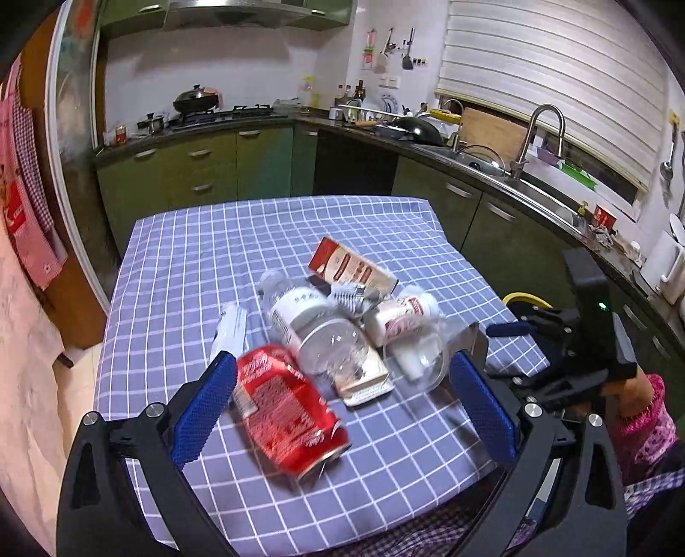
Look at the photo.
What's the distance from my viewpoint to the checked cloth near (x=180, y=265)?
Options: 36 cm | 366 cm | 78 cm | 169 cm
36 cm
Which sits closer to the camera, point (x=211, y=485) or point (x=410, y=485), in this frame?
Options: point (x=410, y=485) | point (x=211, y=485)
point (x=211, y=485)
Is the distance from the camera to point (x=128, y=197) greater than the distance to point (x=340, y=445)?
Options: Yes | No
Yes
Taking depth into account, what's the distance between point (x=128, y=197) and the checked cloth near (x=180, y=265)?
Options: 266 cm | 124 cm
124 cm
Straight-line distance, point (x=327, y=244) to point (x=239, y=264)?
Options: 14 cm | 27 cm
14 cm
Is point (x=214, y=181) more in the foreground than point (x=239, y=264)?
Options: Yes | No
No
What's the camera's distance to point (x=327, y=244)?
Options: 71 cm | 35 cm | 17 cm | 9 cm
35 cm
